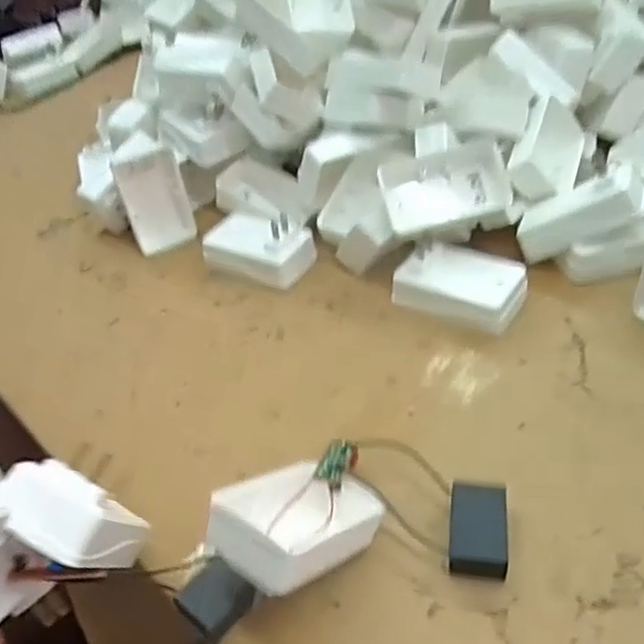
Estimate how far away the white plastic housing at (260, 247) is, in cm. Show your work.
Endpoints: (210, 230), (313, 264)
Physical span ≈ 9.0 cm
Span in the image = sqrt((313 - 210)^2 + (264 - 230)^2) = 108 px
Focal length ≈ 690 px
Depth = focal length * physical span / span in the image = 690 * 9.0 / 108 = 57.5 cm
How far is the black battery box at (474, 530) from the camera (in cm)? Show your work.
Endpoints: (481, 483), (477, 577)
Physical span ≈ 5.0 cm
Span in the image = sqrt((481 - 477)^2 + (577 - 483)^2) = 94 px
Depth = focal length * physical span / span in the image = 690 * 5.0 / 94 = 36.7 cm
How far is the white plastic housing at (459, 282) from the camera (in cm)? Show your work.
Endpoints: (398, 266), (523, 304)
Physical span ≈ 9.5 cm
Span in the image = sqrt((523 - 398)^2 + (304 - 266)^2) = 131 px
Depth = focal length * physical span / span in the image = 690 * 9.5 / 131 = 50.0 cm
